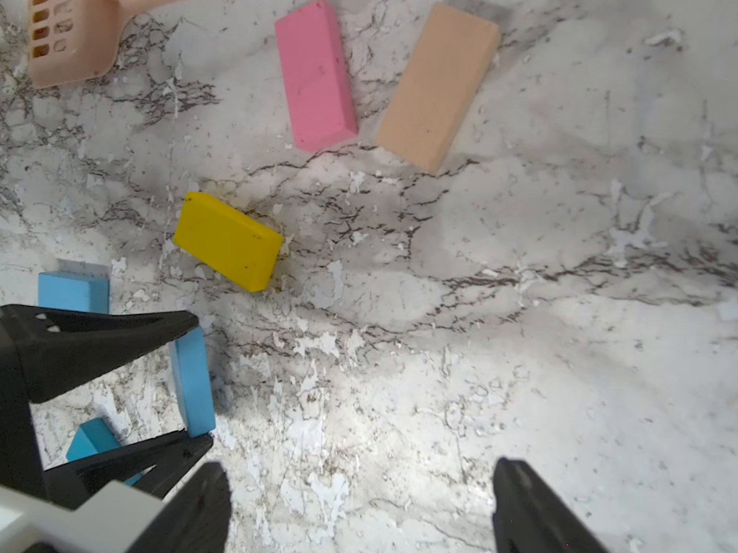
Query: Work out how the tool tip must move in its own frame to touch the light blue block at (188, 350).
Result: left by 8.1 centimeters, down by 4.5 centimeters, forward by 10.0 centimeters
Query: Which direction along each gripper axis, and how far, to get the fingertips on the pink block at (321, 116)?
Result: left by 1.6 centimeters, up by 5.2 centimeters, forward by 14.3 centimeters
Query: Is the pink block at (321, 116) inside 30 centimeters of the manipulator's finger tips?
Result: yes
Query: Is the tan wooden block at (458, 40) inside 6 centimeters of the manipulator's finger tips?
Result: no
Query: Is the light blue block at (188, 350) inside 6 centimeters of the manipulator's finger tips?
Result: no
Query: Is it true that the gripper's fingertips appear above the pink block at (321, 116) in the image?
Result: no
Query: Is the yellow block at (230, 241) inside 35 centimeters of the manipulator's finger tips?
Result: yes
